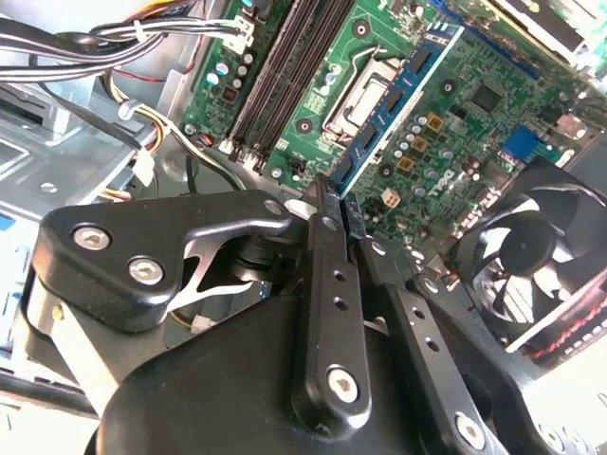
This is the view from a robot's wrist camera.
Determine the distance from the point at (498, 48) to the point at (139, 353). I need it in inches. A rough figure will do.
11in.
Out of the point at (502, 372) and the point at (498, 48), which is closer in?
The point at (502, 372).
The point at (465, 410) or the point at (503, 88), farther from camera?
The point at (503, 88).
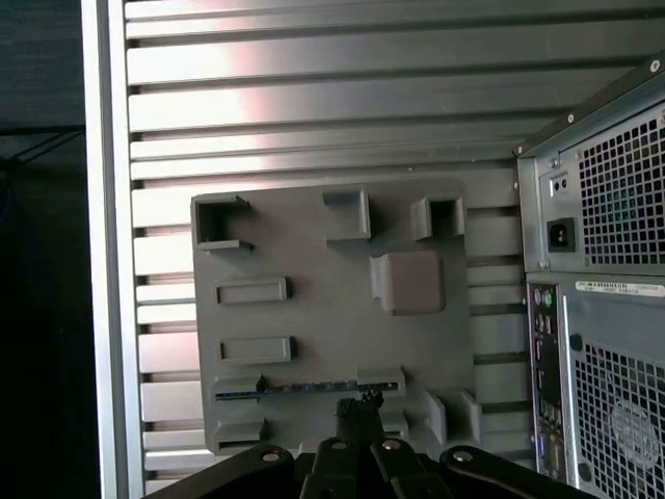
Determine the distance from the point at (481, 145) to the point at (470, 391). I need it in inches. A rough figure will do.
8in.
Out of the point at (597, 142) and the point at (139, 55), which is closer in?
The point at (597, 142).
The point at (76, 42) or the point at (99, 355), farther from camera?
The point at (76, 42).
